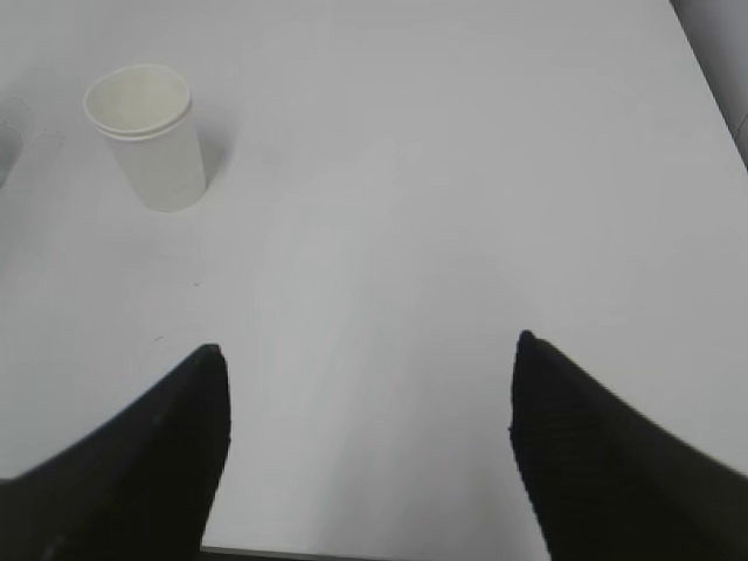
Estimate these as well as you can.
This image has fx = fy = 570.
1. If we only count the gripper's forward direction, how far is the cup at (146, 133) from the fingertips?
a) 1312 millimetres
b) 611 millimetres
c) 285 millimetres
c
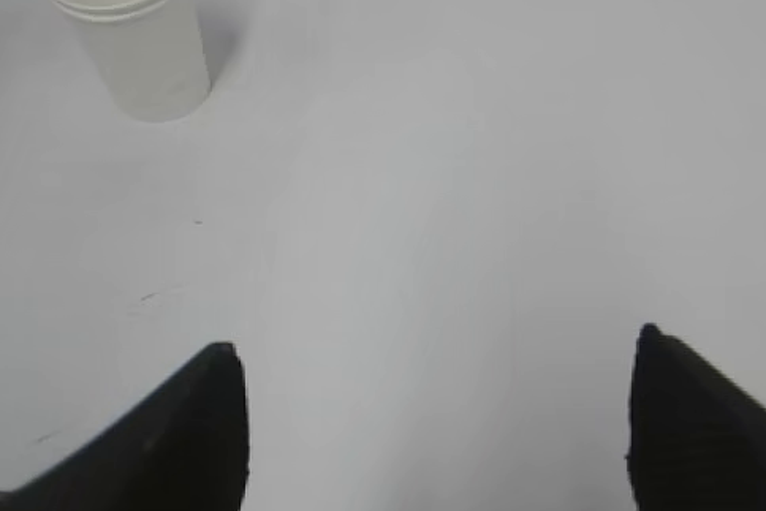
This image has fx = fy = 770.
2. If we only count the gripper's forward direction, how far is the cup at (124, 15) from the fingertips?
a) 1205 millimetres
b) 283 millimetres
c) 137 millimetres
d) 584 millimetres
b
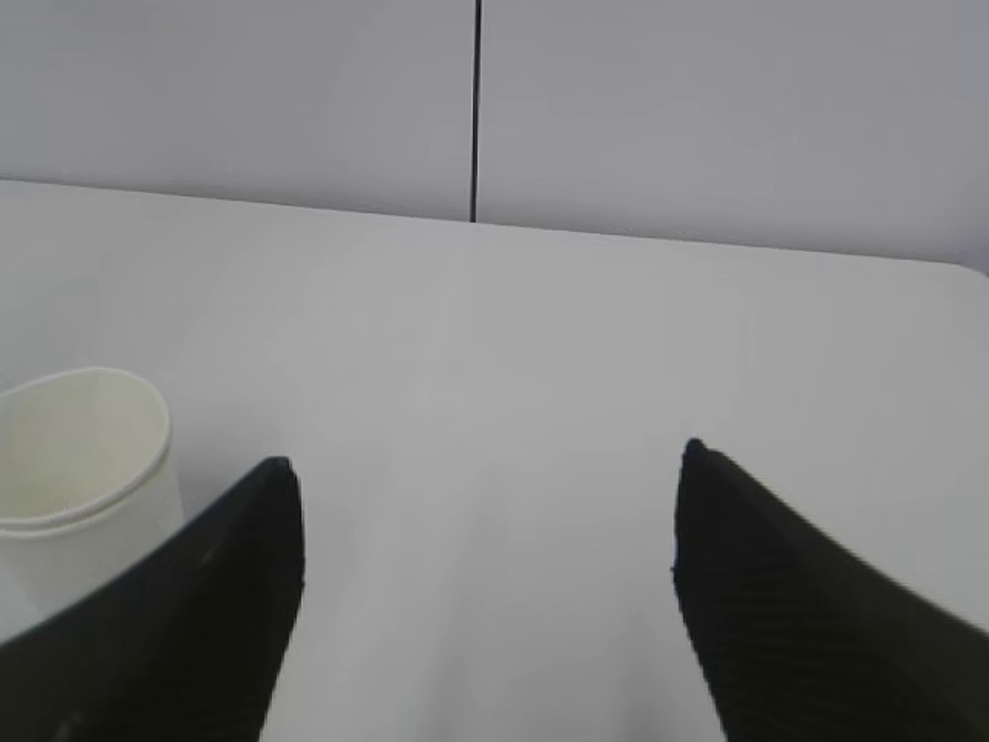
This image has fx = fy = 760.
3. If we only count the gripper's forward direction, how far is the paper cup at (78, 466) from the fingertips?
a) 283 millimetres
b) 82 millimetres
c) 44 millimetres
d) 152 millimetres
d
